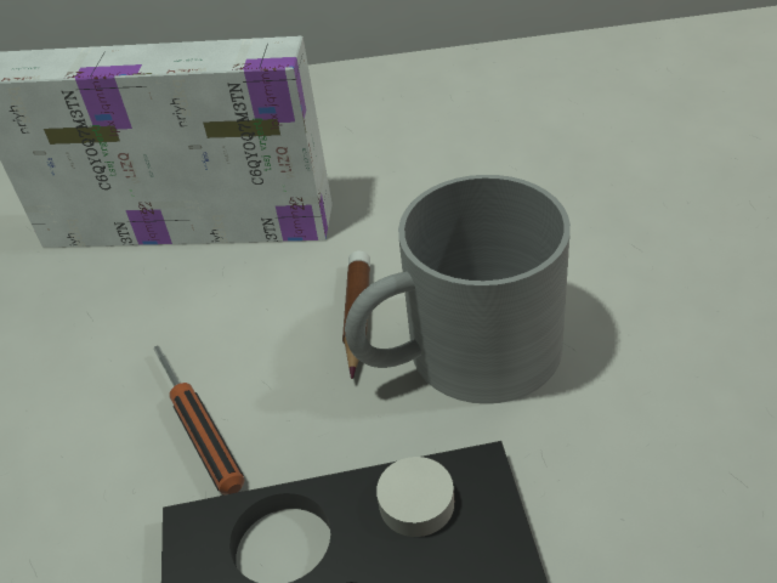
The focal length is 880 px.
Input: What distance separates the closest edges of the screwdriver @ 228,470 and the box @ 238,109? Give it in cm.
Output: Around 10 centimeters
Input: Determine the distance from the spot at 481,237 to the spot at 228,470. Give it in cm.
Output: Around 18 centimeters
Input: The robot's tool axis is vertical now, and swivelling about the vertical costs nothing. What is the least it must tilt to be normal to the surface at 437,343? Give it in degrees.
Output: Around 90 degrees
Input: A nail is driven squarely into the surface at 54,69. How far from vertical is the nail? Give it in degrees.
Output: Around 0 degrees
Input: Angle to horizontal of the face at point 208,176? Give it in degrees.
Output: Around 90 degrees
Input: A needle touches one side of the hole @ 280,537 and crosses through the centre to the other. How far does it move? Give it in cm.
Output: Around 5 centimeters
